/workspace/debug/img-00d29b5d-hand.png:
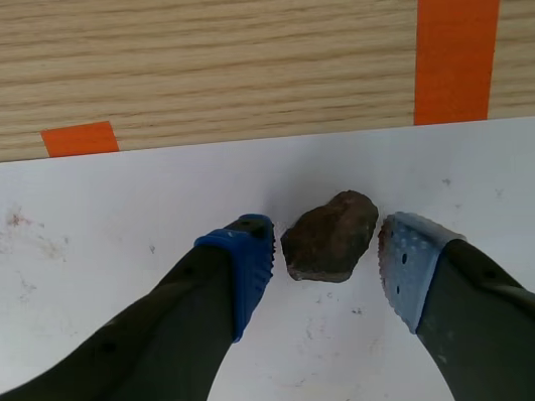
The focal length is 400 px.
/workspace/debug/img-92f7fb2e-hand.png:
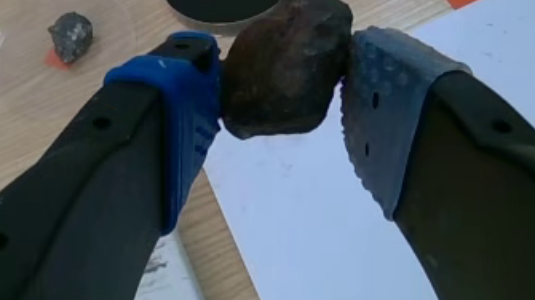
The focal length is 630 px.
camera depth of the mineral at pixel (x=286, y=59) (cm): 14.3
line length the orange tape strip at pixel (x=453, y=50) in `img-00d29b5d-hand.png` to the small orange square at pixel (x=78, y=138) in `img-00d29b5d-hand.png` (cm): 10.3
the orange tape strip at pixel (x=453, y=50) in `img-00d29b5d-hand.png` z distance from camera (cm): 10.1
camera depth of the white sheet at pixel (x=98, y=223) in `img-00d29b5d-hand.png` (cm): 11.8
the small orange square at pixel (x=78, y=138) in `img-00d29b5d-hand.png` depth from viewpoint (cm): 10.9
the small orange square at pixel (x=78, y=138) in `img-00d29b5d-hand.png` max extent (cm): 2.0
